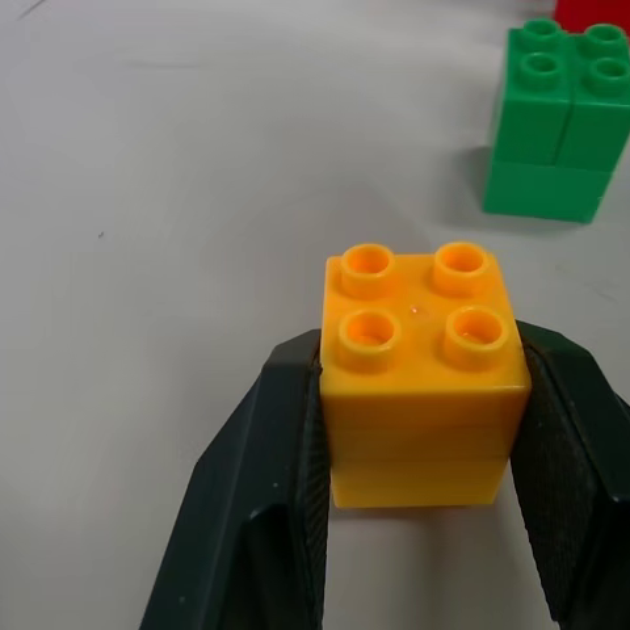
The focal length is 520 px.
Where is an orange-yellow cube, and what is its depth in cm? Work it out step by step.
Position in the image: (421, 395)
Opposite edges: (321, 377), (529, 374)
Span in the image = √((529 - 321)² + (377 - 374)²) = 208 px
Actual span ≈ 3.0 cm
Distance = focal length · actual span / span in the image = 520 · 3.0 / 208 = 7.5 cm
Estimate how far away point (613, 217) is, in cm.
14.3
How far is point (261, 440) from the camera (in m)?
0.063
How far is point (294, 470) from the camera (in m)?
0.060
